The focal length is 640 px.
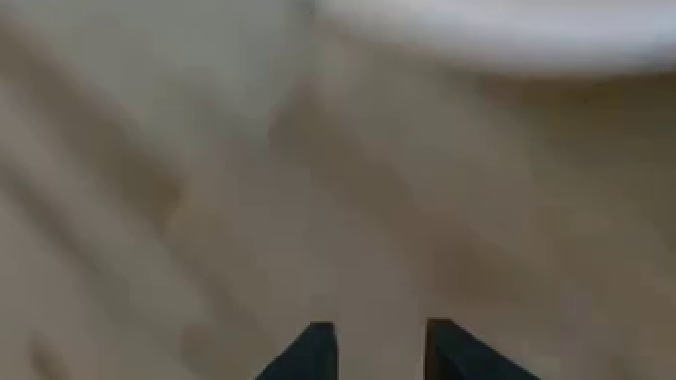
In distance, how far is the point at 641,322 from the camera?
28.3cm

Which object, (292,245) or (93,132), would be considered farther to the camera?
(93,132)

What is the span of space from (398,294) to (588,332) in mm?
90

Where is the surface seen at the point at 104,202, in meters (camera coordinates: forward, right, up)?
(0.366, -0.136, -0.008)

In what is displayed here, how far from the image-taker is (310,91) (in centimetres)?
32.9

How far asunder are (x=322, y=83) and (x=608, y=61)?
13.3cm

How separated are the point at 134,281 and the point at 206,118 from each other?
103 millimetres

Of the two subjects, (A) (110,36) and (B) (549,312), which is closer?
(B) (549,312)

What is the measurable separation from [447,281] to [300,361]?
0.23 m

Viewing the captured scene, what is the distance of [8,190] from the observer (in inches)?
15.24

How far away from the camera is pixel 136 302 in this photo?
36.0cm

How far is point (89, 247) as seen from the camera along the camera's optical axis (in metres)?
0.37

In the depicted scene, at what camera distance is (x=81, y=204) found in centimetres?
37.1

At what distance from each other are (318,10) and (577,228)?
0.16 metres

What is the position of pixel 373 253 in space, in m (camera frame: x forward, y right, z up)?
(0.319, 0.018, -0.032)

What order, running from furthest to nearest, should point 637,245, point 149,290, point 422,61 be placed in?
point 149,290 > point 422,61 > point 637,245

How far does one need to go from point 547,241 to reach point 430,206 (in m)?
0.06

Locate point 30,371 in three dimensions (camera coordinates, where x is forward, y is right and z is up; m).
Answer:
(0.383, -0.193, -0.113)

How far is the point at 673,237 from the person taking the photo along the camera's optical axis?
0.918 feet

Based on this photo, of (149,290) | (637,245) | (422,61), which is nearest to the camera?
(637,245)

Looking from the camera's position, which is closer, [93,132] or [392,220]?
[392,220]

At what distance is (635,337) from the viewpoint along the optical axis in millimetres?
283

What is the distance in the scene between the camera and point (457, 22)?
307 mm
